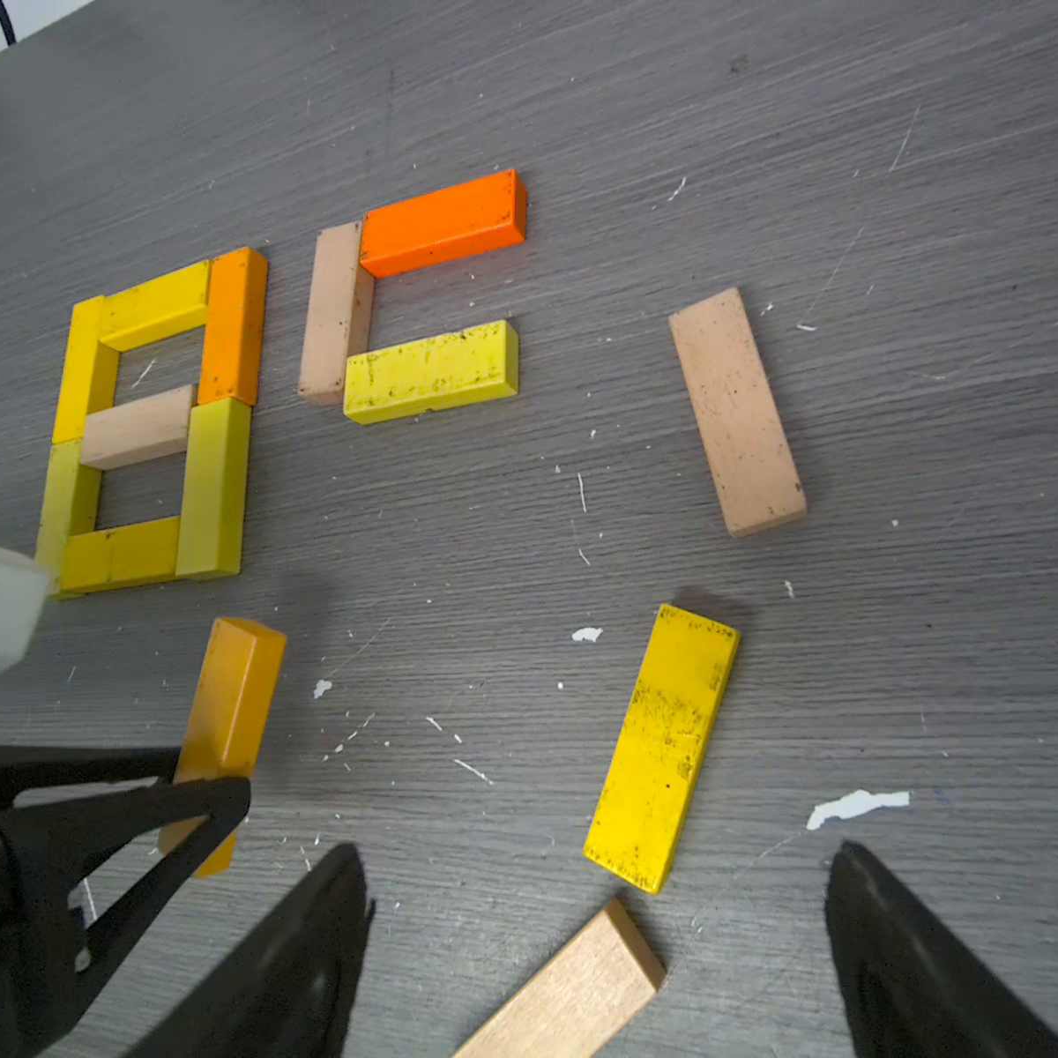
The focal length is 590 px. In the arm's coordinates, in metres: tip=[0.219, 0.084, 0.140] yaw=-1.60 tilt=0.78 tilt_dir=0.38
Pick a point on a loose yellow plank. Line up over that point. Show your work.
Loose yellow plank: at (663, 743)
Where the gripper would land: (747, 770)
Error right in the image ≈ -0.027 m
Error up in the image ≈ 0.009 m
Image right, in the arm's axes = (cos(yaw), sin(yaw)) = (cos(-1.60), sin(-1.60)) = (-0.029, -1.000)
Image up, in the arm's axes = (-sin(yaw), cos(yaw)) = (1.000, -0.029)
Move = error right × image right + error up × image up = -0.027 × (-0.029, -1.000) + 0.009 × (1.000, -0.029) = (0.010, 0.027) m
Target = tip + move = (0.219, 0.084) + (0.010, 0.027) = (0.229, 0.111) m
Length of the move = √(0.010² + 0.027²) = 0.029 m
Lined up already (within 0.02 m)? 0.029 ≥ 0.02, so no
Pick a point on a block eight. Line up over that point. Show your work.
Block eight: at (221, 486)
Where the gripper would land: (747, 770)
Error right in the image ≈ -0.268 m
Error up in the image ≈ 0.123 m
Image right, in the arm's axes = (cos(yaw), sin(yaw)) = (cos(-1.60), sin(-1.60)) = (-0.029, -1.000)
Image up, in the arm's axes = (-sin(yaw), cos(yaw)) = (1.000, -0.029)
Move = error right × image right + error up × image up = -0.268 × (-0.029, -1.000) + 0.123 × (1.000, -0.029) = (0.131, 0.264) m
Target = tip + move = (0.219, 0.084) + (0.131, 0.264) = (0.350, 0.348) m
Length of the move = √(0.131² + 0.264²) = 0.295 m
Lined up already (within 0.02 m)? 0.295 ≥ 0.02, so no
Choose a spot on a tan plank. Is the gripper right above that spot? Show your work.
Tan plank: at (580, 989)
Where the gripper would land: (747, 770)
Error right in the image ≈ -0.060 m
Error up in the image ≈ -0.071 m
Image right, in the arm's axes = (cos(yaw), sin(yaw)) = (cos(-1.60), sin(-1.60)) = (-0.029, -1.000)
Image up, in the arm's axes = (-sin(yaw), cos(yaw)) = (1.000, -0.029)
Move = error right × image right + error up × image up = -0.060 × (-0.029, -1.000) + (-0.071) × (1.000, -0.029) = (-0.069, 0.062) m
Target = tip + move = (0.219, 0.084) + (-0.069, 0.062) = (0.150, 0.146) m
Length of the move = √((-0.069)² + 0.062²) = 0.093 m
Lined up (within 0.02 m)? 0.093 ≥ 0.02, so no
